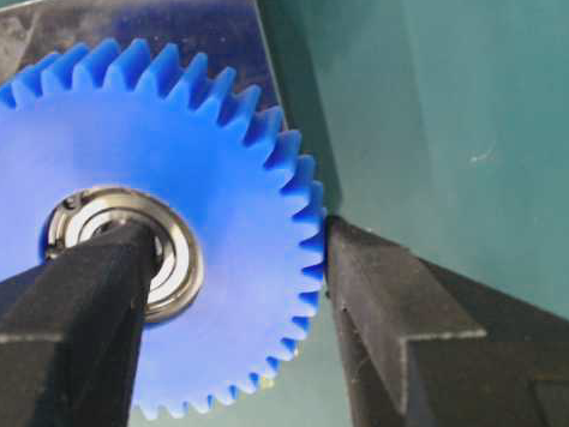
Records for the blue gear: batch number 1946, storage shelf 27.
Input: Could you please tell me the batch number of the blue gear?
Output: Batch number 1946.
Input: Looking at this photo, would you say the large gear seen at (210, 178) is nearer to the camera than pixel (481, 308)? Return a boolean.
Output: False
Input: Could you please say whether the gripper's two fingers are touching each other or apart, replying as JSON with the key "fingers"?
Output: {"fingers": "apart"}
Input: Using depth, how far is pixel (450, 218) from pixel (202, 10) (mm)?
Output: 104mm
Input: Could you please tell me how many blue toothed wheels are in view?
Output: There is one blue toothed wheel in view.
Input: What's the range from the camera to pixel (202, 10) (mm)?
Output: 212mm
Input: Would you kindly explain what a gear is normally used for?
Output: A gear is normally used to pass turning motion and force from one part of a machine to another.
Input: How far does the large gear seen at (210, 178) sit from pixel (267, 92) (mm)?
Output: 79mm
